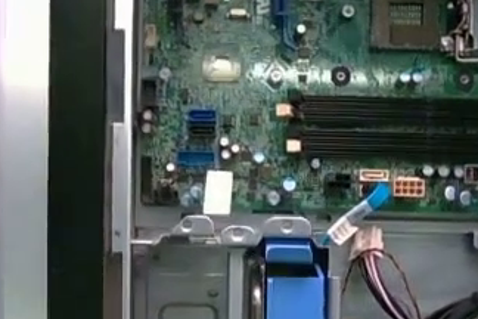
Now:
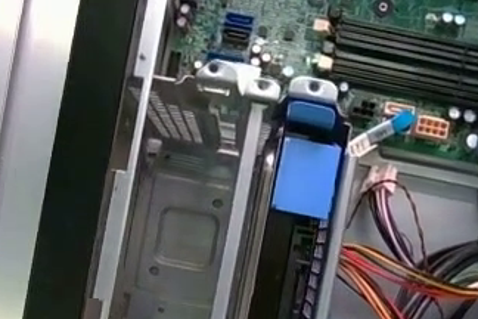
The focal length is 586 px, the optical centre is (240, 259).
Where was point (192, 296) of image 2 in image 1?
out of view
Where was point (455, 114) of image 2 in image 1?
[429, 171]
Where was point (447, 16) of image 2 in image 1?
[405, 75]
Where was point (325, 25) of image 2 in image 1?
[287, 109]
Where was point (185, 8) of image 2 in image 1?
[147, 114]
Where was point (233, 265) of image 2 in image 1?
out of view
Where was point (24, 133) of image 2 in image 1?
[13, 255]
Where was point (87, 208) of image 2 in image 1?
out of view
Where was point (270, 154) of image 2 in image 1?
[256, 288]
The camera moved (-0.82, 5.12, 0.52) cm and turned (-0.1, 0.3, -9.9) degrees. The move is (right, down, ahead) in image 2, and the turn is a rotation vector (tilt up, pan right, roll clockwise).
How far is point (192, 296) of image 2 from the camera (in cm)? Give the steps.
In image 1: out of view, so can't triangulate
Estimated depth ~ 36.2 cm
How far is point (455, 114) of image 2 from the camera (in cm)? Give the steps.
In image 1: (429, 171)
Lens distortion: small
With the camera's turn undone = (429, 171) rotated by (0.1, -0.3, 9.9) degrees = (438, 204)
Disparity in y = 204 - 114 = 90 px
Pixels from centre = 204 - 259 = -55 px
Depth = (focal length * move down - pixels from centre * move ahead) / disparity = (586 * 5.12 - (-55) * 0.52) / 90 = (3000.32 - (-28.6)) / 90 = 3028.92 / 90 = 33.7 cm
